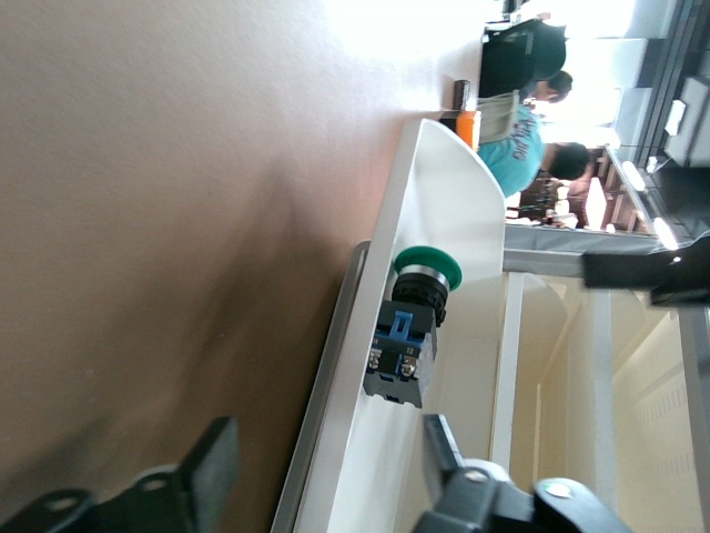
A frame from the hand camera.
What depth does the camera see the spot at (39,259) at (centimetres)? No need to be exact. Estimated at 14 cm.
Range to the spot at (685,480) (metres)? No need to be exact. The depth is 0.30 m.
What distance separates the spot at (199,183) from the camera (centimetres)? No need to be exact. 20 cm.
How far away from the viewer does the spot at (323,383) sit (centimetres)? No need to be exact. That's 35 cm.
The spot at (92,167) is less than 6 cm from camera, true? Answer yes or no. No
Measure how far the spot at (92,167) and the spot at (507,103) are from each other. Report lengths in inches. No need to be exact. About 92 in apart.
